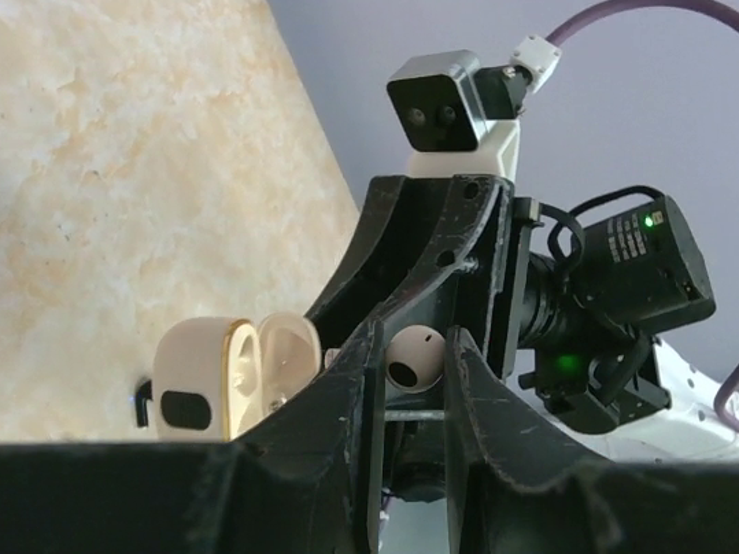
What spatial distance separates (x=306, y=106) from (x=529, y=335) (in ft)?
1.478

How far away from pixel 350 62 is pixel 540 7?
0.224 meters

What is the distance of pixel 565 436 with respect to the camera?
0.264 feet

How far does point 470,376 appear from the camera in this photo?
106 millimetres

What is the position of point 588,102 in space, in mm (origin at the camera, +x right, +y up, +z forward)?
(241, 192, 630)

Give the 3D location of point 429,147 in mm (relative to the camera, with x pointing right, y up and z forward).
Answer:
(30, 64, 291)

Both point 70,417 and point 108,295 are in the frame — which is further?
point 108,295

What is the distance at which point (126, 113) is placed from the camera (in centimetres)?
43.9

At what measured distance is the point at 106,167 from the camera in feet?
1.364

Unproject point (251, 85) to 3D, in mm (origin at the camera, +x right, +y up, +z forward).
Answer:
(-113, 185, 578)

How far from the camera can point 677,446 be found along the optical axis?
1.288 ft

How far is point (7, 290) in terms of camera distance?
1.122ft

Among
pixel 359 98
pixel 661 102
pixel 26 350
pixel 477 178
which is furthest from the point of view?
pixel 359 98

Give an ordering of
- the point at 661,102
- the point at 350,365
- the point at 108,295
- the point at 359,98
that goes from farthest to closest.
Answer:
1. the point at 359,98
2. the point at 661,102
3. the point at 108,295
4. the point at 350,365

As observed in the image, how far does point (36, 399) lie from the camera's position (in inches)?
13.59

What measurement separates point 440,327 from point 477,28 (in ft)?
1.616

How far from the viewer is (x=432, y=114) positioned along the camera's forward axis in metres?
0.276

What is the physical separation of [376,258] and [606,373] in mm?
172

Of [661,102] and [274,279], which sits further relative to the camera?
[661,102]

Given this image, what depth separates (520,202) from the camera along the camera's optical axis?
25.3 centimetres

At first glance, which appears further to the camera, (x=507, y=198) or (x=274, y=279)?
(x=274, y=279)

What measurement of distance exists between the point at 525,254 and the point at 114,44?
0.351 m
